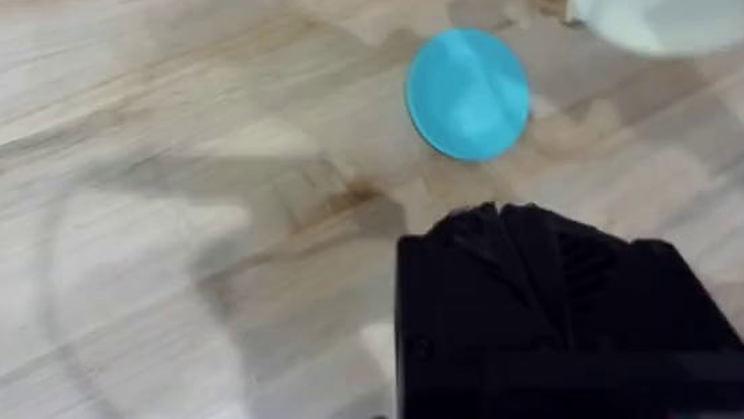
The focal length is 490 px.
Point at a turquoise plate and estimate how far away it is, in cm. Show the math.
Position in the image: (468, 91)
Opposite edges: (467, 29), (467, 159)
Apparent span = 159 - 29 = 130 px
Physical span: about 11.3 cm
Distance = focal length * physical span / apparent span = 490 * 11.3 / 130 = 42.6 cm
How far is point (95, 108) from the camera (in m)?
0.342
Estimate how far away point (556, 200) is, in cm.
45.0
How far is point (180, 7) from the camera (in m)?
0.363
